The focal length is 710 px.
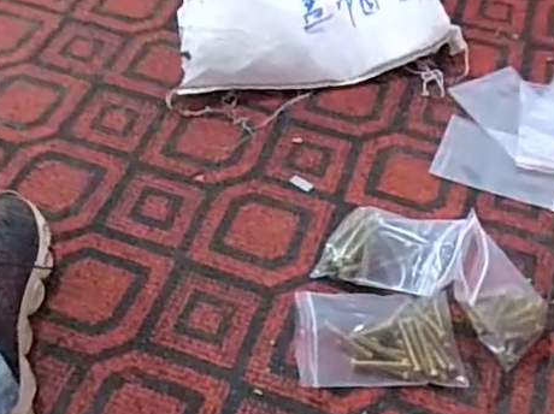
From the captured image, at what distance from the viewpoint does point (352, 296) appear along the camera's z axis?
673 millimetres

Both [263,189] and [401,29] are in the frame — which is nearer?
[263,189]

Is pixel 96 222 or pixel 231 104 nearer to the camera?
pixel 96 222

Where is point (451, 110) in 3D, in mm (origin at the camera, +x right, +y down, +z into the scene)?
(207, -115, 837)

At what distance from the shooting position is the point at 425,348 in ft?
2.050

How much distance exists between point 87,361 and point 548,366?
0.416 m

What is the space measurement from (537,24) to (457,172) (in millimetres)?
311

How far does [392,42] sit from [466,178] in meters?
0.202

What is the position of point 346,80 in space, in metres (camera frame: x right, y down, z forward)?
(0.084, -0.154, 0.856)

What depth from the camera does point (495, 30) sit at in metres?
0.938

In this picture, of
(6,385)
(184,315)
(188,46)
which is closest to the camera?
(6,385)

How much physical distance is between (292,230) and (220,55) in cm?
24.5

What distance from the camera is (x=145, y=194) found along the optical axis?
0.758 meters

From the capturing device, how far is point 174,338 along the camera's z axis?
64.5 cm

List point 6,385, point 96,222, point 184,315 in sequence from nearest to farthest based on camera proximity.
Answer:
point 6,385 → point 184,315 → point 96,222

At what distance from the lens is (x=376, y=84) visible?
0.874m

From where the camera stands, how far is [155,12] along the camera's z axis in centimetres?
95.2

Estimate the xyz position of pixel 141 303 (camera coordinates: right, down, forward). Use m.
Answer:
(-0.128, 0.092, 0.669)

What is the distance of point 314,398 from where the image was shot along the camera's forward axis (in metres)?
0.606

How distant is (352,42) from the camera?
0.848 meters

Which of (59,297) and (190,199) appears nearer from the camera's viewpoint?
(59,297)

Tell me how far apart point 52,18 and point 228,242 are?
44.0cm

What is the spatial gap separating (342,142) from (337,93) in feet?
0.262
